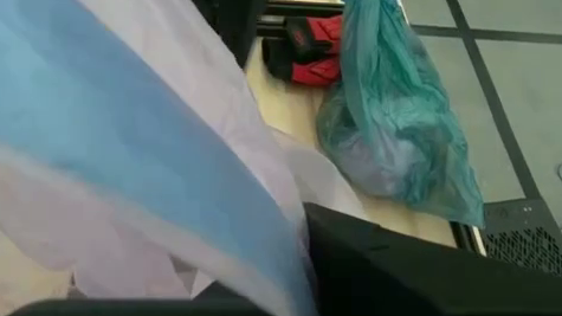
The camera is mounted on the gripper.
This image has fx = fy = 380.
From where the camera stands, is pixel column 361, row 278 or pixel column 393, row 186 closer? -> pixel column 361, row 278
closer to camera: pixel column 538, row 230 or pixel column 267, row 98? -> pixel column 267, row 98
Need depth of pixel column 498, row 171 from the camera. Roughly is fine. -> roughly 1650 mm
How far is pixel column 267, row 98 away from pixel column 393, row 186? Roughly is fine. -> roughly 241 mm
does pixel column 312, row 23 sit closer to the lens than pixel column 467, row 103 does -> yes
How distant is pixel column 467, row 103 from pixel column 361, row 278? Roughly is fine. -> roughly 1940 mm
Pixel column 312, row 23 to pixel column 538, row 230, how far? Roughly is fine. -> roughly 660 mm
